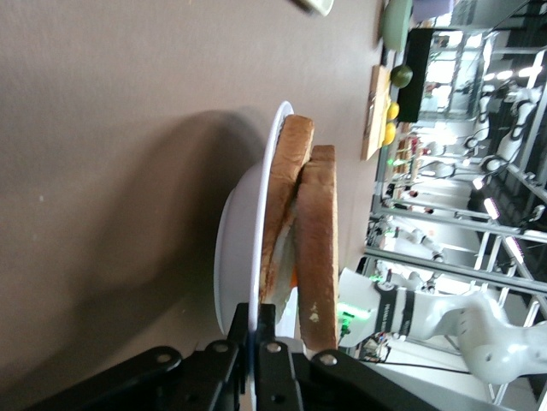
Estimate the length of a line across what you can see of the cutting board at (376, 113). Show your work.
Actual size: about 24.1 cm
Edge pixels: (370, 157), (383, 66)
Size in the image = sqrt((383 - 370)^2 + (157 - 66)^2) = 92 px
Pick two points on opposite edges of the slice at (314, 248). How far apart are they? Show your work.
Actual size: about 1.8 cm
Edge pixels: (296, 249), (337, 248)
Size in the image = sqrt((337 - 296)^2 + (249 - 248)^2) = 41 px
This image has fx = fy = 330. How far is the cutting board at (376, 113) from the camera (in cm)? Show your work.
Depth = focal length * actual size / size in the image = 330 * 24.1 / 92 = 86.4 cm
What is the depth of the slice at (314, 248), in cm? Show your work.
Depth = focal length * actual size / size in the image = 330 * 1.8 / 41 = 14.5 cm
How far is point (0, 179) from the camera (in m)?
0.102
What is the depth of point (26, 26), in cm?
10.2
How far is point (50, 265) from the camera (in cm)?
12.2
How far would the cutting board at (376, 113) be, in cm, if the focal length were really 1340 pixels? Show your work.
Depth = focal length * actual size / size in the image = 1340 * 24.1 / 92 = 351.0 cm
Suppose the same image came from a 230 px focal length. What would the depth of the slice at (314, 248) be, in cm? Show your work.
Depth = focal length * actual size / size in the image = 230 * 1.8 / 41 = 10.1 cm
